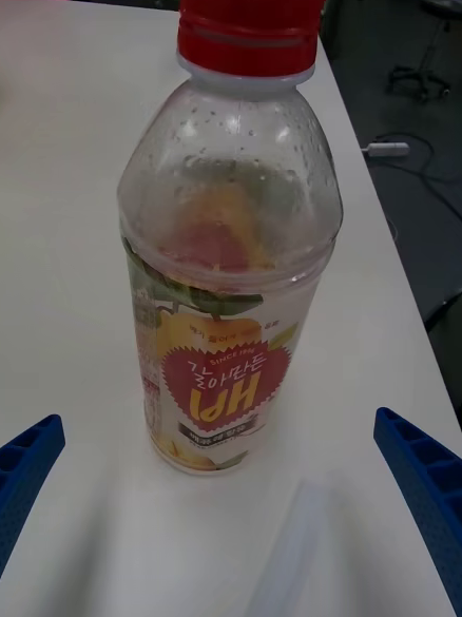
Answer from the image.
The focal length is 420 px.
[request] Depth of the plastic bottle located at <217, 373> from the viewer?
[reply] About 145 millimeters
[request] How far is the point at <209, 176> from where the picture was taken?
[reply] About 100 millimeters
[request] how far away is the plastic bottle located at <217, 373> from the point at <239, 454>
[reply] About 83 millimeters
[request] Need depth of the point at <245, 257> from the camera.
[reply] About 109 millimeters
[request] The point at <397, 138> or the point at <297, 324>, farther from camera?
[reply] The point at <397, 138>
